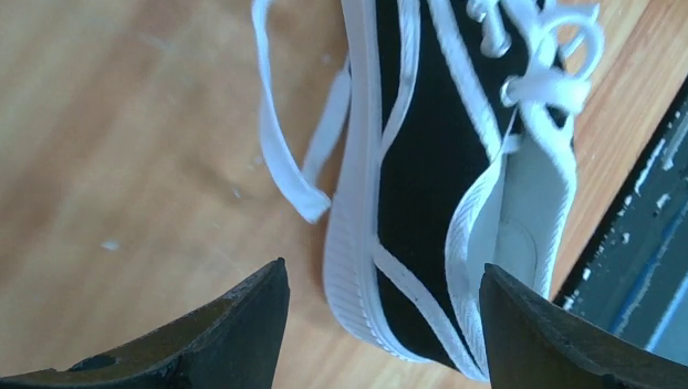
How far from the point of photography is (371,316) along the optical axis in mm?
189

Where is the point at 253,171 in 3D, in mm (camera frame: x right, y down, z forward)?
(-35, -9, 194)

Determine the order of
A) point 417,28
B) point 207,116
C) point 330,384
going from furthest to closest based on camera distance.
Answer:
point 330,384, point 207,116, point 417,28

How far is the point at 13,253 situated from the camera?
16.5 cm

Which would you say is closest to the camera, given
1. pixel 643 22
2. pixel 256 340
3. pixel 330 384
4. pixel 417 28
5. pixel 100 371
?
pixel 100 371

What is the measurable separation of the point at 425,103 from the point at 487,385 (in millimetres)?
204

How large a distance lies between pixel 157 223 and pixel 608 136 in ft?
0.849

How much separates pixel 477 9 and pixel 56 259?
16.3 centimetres

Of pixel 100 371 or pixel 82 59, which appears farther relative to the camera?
pixel 82 59

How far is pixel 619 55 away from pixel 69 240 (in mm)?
295

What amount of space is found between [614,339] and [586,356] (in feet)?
0.047

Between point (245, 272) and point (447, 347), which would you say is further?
point (245, 272)

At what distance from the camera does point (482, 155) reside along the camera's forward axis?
154 millimetres

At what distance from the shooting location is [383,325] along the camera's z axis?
0.614 ft

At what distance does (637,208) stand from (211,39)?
29.5 centimetres

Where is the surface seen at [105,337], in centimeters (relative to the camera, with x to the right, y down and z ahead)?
(-8.8, 5.3, 18.3)

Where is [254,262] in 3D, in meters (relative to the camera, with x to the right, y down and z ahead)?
(-0.036, 0.028, 0.202)

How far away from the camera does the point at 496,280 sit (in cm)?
12.7

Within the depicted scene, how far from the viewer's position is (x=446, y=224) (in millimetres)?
161

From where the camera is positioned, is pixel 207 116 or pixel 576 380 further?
pixel 207 116

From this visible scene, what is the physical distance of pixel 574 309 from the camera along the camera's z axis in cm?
30.8

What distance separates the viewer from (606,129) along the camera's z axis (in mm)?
282

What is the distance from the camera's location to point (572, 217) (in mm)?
286
